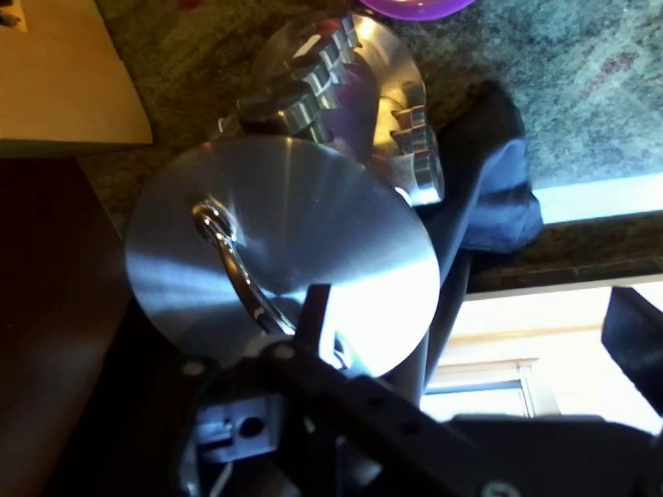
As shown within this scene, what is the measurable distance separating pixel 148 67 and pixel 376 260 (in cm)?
42.9

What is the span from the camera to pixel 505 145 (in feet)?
1.623

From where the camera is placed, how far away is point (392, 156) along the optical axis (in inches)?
16.24

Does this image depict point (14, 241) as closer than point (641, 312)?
No

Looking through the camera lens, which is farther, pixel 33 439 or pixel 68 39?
pixel 33 439

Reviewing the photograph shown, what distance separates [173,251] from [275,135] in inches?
3.60

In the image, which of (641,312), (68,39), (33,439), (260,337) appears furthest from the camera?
(33,439)

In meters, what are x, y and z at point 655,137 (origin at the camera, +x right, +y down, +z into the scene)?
(0.371, -0.128, 0.554)

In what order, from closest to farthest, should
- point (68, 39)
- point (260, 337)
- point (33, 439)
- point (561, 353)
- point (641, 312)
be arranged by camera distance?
1. point (641, 312)
2. point (260, 337)
3. point (68, 39)
4. point (33, 439)
5. point (561, 353)

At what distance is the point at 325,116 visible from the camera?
1.052 feet

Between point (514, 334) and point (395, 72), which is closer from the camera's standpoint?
point (395, 72)

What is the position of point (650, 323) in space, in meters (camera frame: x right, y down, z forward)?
(0.084, 0.020, 0.126)

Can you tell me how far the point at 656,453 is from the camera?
7.3 cm

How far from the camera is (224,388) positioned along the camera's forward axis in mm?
111

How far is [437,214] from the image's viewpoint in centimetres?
47.5

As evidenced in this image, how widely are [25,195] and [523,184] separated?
1.809 ft

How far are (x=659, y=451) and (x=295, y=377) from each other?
0.216 ft

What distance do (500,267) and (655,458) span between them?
0.617m

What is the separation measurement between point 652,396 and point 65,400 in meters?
0.627

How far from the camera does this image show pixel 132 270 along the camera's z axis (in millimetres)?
303

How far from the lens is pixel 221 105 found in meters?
0.594

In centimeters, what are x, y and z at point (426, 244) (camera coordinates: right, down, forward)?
(5.2, -0.2, 27.4)

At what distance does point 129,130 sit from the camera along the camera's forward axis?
1.868 feet
